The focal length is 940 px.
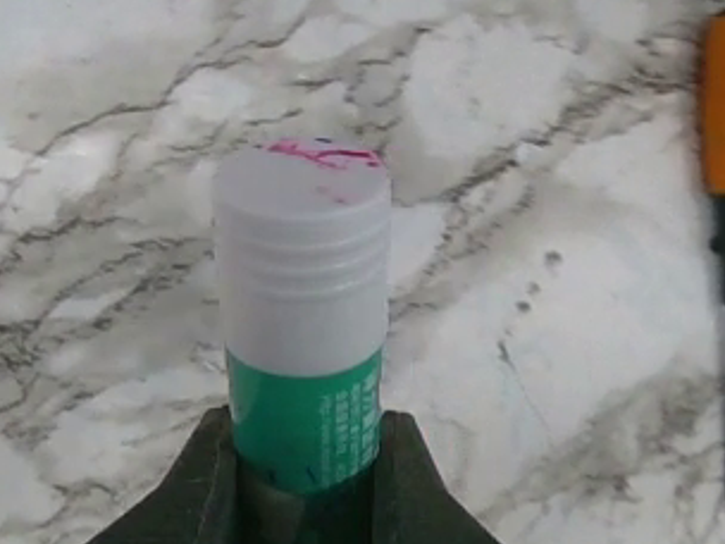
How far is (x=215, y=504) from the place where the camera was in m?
0.102

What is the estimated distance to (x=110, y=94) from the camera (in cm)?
24.6

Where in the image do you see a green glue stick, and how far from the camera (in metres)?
(301, 363), 0.105 metres

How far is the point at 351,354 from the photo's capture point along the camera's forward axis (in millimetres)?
106

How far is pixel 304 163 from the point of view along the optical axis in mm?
105

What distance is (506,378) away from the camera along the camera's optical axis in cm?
30.8

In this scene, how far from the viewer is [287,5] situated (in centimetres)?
26.9

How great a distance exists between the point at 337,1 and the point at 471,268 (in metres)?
0.092

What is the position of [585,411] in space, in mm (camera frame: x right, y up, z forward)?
(78, -49, 324)

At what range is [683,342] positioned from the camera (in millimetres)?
346

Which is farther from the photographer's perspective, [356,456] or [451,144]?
[451,144]

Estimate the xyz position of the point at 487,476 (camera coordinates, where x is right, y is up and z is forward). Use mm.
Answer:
(41, -67, 305)

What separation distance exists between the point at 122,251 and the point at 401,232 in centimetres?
8.6

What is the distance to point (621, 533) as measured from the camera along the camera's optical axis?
1.093 ft

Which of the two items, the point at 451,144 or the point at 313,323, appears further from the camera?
the point at 451,144

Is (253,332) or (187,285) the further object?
(187,285)

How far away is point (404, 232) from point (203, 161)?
67 mm

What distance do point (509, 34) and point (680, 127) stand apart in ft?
0.269
